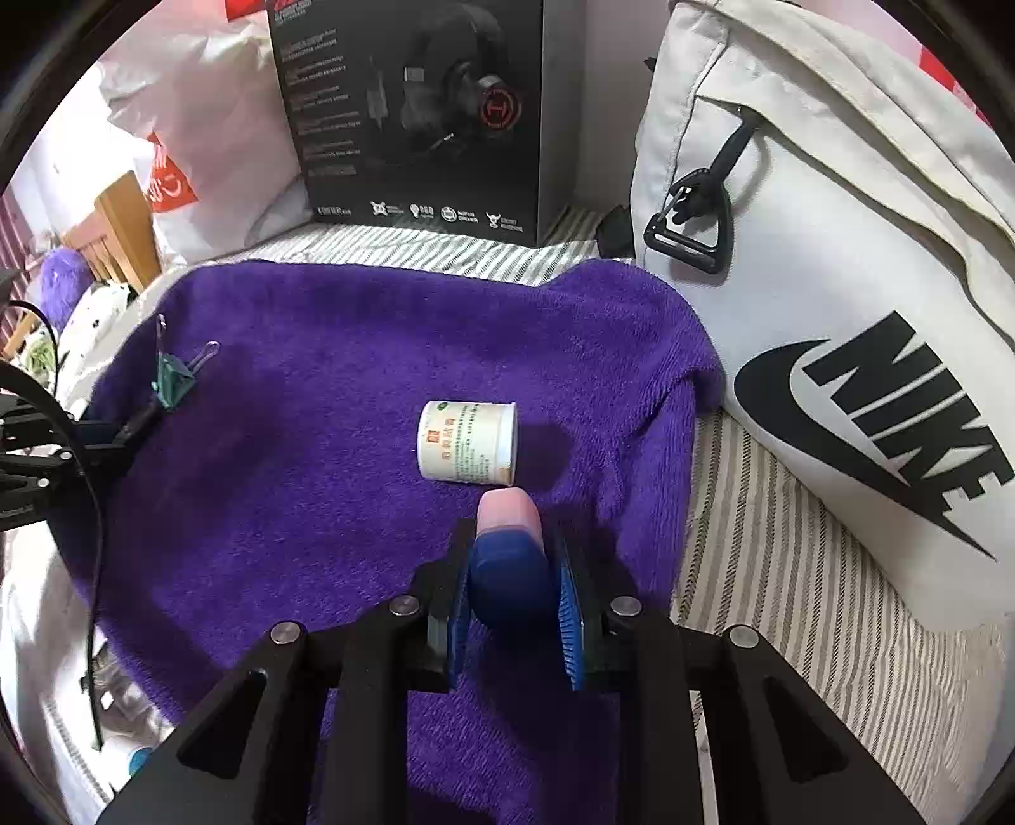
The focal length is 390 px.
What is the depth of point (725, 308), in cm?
12.8
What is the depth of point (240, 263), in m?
0.192
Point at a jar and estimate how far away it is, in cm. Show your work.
Location: (468, 442)
Edge pixels: (416, 442), (516, 445)
Span in the image = √((516 − 416)² + (445 − 442)²) = 100 px
Actual span ≈ 3.3 cm
Depth = focal length × actual span ÷ span in the image = 390 × 3.3 ÷ 100 = 12.9 cm
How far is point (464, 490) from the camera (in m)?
0.143
